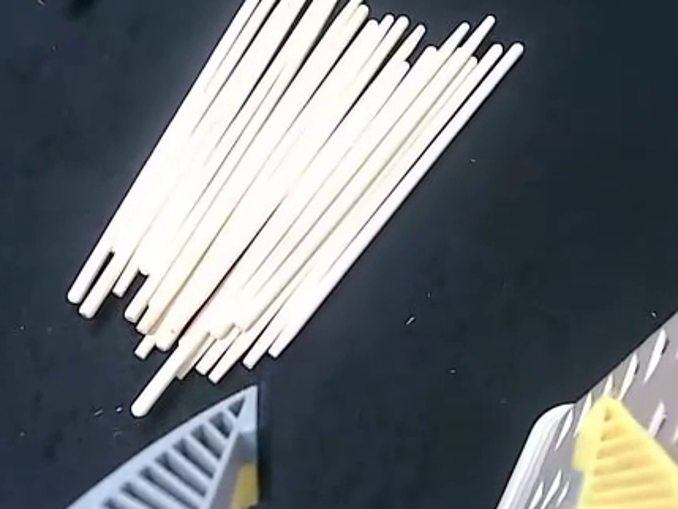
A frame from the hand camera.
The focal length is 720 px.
### what is distance of the spot at (x=601, y=100) to the camera
[A] 12.7 inches
[B] 20.7 inches
A

### how much behind the spot at (x=33, y=443) is the spot at (x=114, y=30)
[A] 2.7 inches
[B] 4.9 inches
A

### What depth would a depth sensor at the camera report for the spot at (x=103, y=117)?
[A] 19.7 inches
[B] 50.5 inches
[C] 31.5 inches
[D] 12.3 inches
D

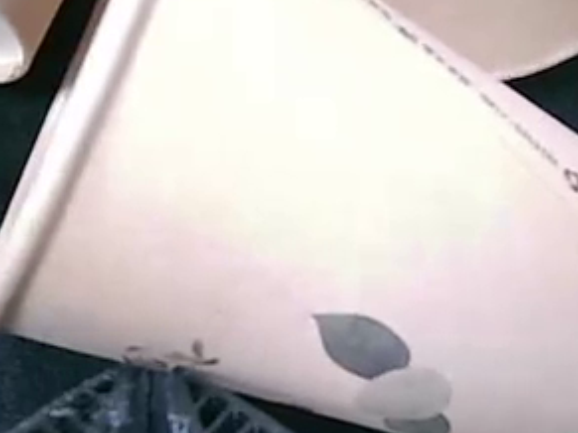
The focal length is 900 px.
### what is distance of the tipped cup seen at (x=342, y=247) to the camera
[A] 2.4 inches
[B] 4.5 inches
B

### What depth would a depth sensor at the camera report for the spot at (x=159, y=285)?
[A] 8.9 inches
[B] 4.3 inches
[C] 6.2 inches
B

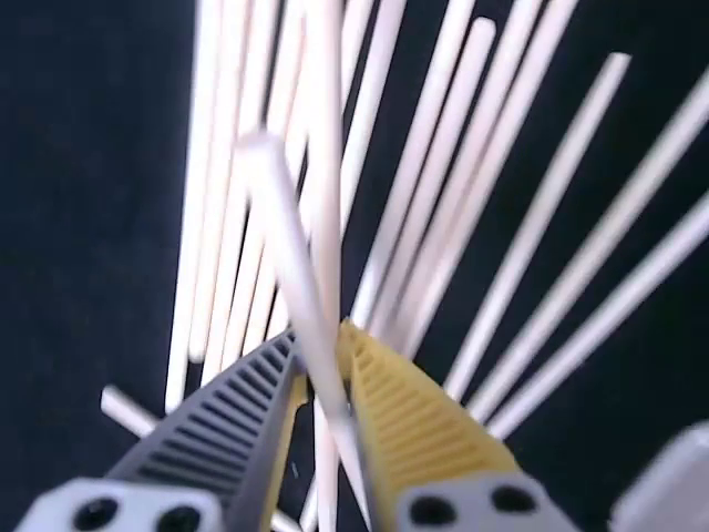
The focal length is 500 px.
### what is distance of the others seen at (x=443, y=222) to the camera
[A] 11.7 inches
[B] 5.8 inches
[C] 46.7 inches
[D] 23.3 inches
B

### What depth would a depth sensor at the camera report for the spot at (x=594, y=133)?
[A] 5.4 inches
[B] 1.3 inches
[C] 2.7 inches
A

